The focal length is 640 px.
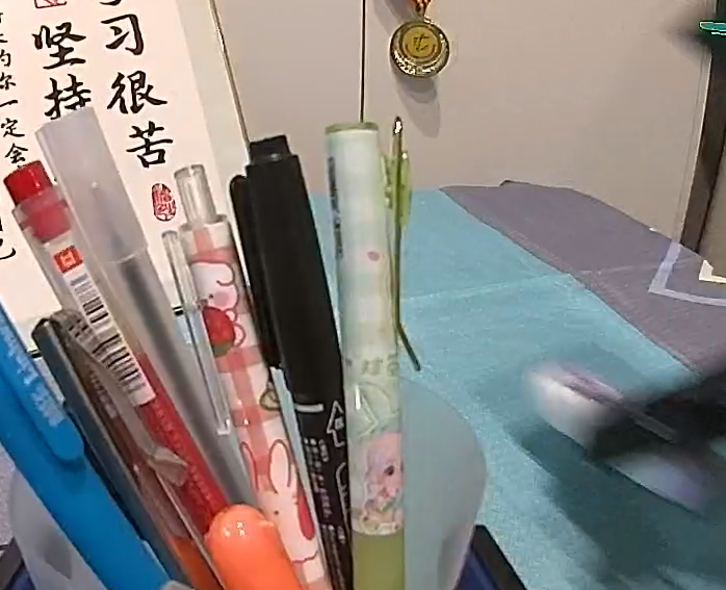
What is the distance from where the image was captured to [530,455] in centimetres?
24.6

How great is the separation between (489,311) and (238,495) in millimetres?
269

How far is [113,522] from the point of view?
3.40 inches

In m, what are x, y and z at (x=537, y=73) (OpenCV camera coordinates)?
(0.217, -0.270, 0.725)

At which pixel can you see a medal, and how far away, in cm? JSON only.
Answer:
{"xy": [418, 45], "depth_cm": 65.1}

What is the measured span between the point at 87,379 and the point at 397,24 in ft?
2.12

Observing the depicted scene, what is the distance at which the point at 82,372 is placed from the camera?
8.5cm

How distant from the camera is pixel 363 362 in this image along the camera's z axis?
0.320ft

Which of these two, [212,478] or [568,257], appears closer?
[212,478]

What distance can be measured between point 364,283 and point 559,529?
159 mm

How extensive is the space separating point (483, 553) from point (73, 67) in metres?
0.30

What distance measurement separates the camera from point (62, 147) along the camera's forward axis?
0.322ft

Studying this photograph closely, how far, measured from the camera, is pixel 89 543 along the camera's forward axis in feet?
0.28

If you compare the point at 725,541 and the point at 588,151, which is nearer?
the point at 725,541

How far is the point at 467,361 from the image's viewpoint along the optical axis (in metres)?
0.30

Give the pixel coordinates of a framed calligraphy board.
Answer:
(59, 106)

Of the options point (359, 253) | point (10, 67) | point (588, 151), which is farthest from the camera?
point (588, 151)

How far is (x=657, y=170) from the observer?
85.0cm

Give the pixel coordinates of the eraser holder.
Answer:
[560, 399]

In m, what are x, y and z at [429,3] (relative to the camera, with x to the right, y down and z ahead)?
(0.079, -0.312, 0.634)
